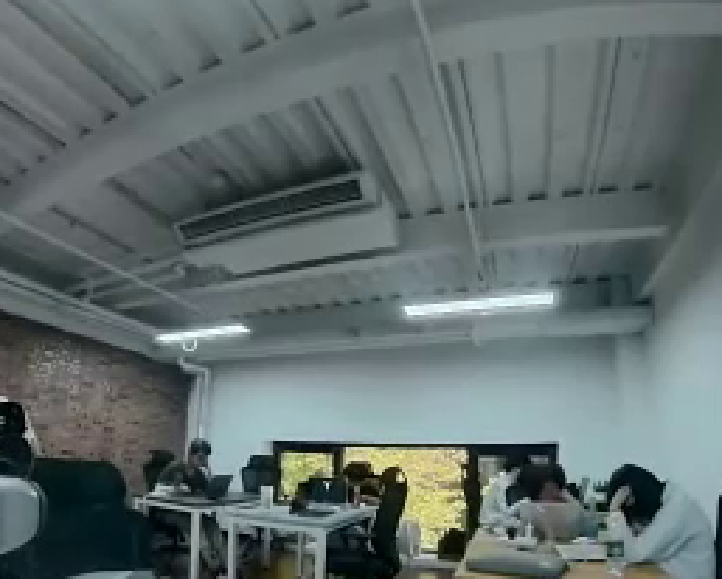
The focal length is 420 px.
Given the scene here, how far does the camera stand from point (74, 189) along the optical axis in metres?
2.263

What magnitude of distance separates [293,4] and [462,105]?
0.961 m

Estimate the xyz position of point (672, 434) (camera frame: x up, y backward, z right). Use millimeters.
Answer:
(-1001, -2703, 2393)

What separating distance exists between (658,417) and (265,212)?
11.194 feet

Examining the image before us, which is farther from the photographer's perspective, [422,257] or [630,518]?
[422,257]

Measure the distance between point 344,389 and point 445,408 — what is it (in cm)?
118.3

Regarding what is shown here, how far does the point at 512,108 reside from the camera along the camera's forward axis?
2.151 metres

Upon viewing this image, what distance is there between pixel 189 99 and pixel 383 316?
3.106m

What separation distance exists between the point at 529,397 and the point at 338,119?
3.233 meters

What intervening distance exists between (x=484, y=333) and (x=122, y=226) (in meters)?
3.229

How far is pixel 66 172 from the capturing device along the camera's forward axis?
7.127ft

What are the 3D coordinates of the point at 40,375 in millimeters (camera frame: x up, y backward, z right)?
(-734, -3568, -3196)

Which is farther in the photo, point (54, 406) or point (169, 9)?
point (54, 406)

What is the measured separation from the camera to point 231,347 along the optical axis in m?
4.816

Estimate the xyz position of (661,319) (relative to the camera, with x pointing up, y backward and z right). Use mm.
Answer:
(-151, -3019, 2390)

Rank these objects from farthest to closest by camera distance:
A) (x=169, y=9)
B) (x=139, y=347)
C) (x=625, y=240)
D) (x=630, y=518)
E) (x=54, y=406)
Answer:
(x=139, y=347), (x=54, y=406), (x=625, y=240), (x=169, y=9), (x=630, y=518)

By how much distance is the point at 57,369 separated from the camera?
3756 mm

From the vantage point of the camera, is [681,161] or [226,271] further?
[226,271]

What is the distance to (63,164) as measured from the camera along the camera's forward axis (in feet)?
7.296

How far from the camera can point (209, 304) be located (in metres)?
4.840

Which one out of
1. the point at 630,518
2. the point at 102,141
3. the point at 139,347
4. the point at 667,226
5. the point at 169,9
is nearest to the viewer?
the point at 630,518

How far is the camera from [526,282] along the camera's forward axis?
4091 millimetres

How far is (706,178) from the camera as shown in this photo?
190.1 cm
